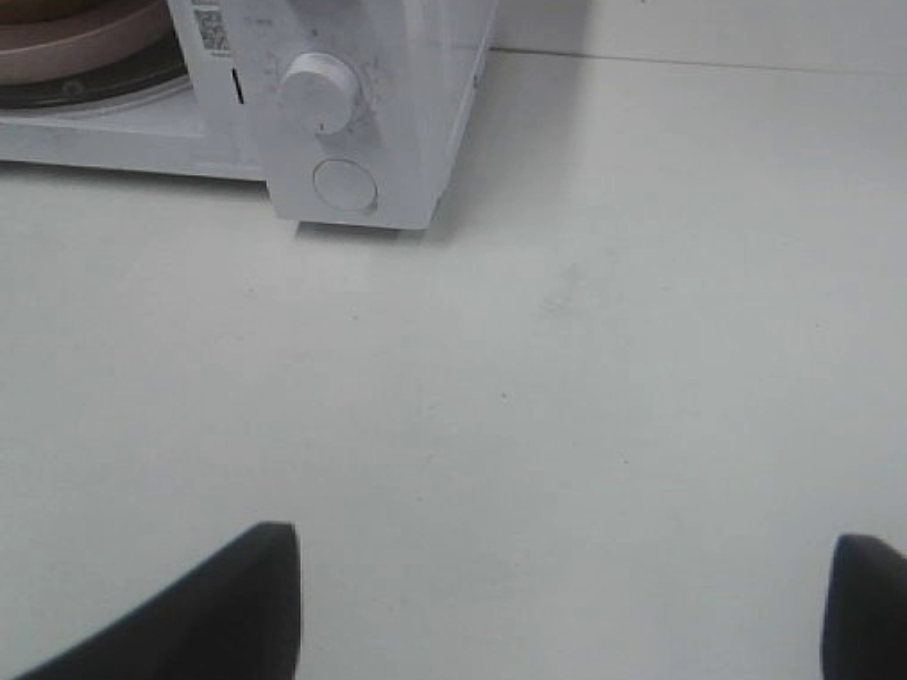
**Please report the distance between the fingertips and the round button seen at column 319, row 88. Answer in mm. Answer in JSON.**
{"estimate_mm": 389}

